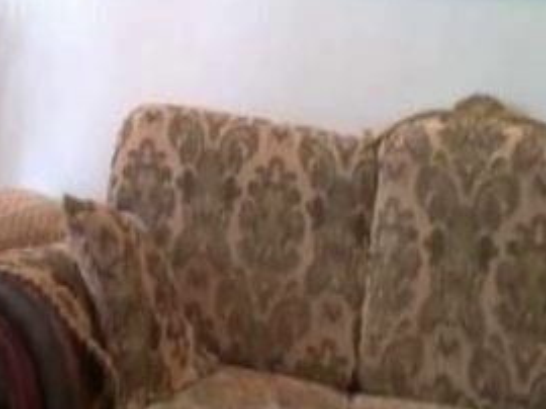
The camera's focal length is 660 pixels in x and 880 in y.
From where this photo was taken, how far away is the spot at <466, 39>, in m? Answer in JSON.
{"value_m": 1.93}
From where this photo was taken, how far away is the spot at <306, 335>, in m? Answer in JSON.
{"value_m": 1.64}
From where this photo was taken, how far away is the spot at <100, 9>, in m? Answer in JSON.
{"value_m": 2.06}
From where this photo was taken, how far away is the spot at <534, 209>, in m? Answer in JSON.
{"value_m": 1.63}
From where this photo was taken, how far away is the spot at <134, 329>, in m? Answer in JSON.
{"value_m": 1.31}
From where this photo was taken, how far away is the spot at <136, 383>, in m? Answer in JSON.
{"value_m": 1.29}
